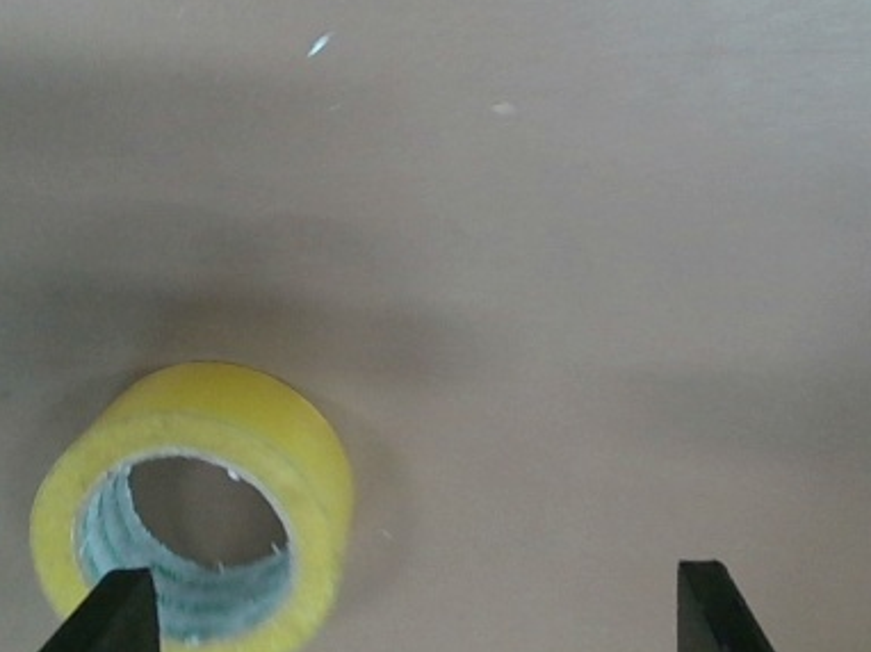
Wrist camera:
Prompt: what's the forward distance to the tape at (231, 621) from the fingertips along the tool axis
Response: 136 millimeters

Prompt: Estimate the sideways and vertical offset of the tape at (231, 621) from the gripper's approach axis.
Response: 74 millimeters left; 83 millimeters down

